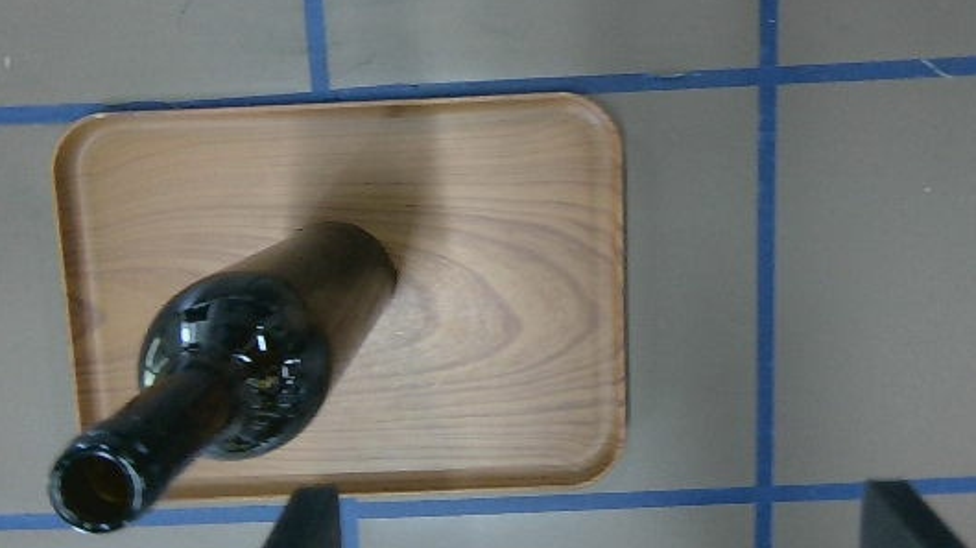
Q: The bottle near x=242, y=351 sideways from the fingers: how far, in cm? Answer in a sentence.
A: The side offset from the fingertips to the bottle near x=242, y=351 works out to 11.8 cm to the left.
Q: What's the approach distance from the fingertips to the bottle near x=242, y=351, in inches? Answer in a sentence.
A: Counting only the direction the gripper points, the bottle near x=242, y=351 is ahead of the jaw tips by 5.9 in.
